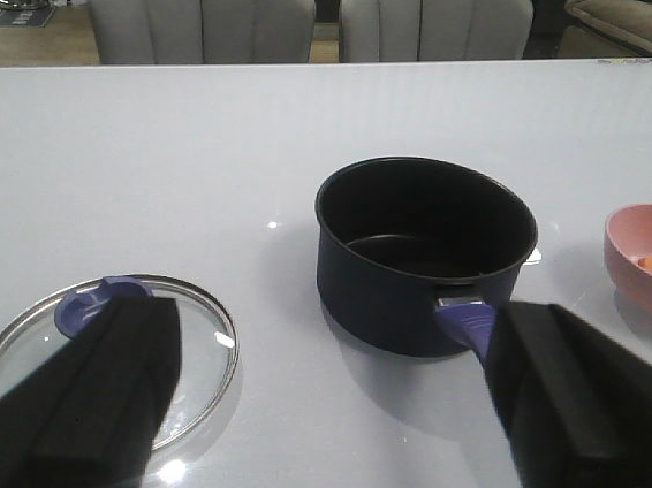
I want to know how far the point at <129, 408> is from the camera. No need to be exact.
Approximately 3 inches

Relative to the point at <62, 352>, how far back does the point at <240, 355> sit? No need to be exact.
Approximately 13 inches

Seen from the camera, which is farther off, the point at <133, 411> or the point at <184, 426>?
The point at <184, 426>

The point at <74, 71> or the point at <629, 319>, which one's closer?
The point at <629, 319>

